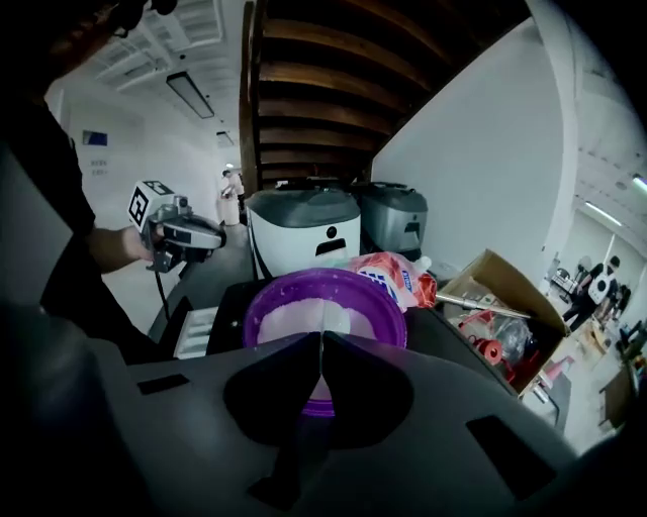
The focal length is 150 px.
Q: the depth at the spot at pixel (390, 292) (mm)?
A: About 283 mm
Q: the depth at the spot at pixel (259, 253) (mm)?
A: About 714 mm
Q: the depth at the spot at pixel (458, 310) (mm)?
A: About 484 mm
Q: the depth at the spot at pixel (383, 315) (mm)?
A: About 179 mm
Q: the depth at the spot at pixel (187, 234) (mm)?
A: About 188 mm
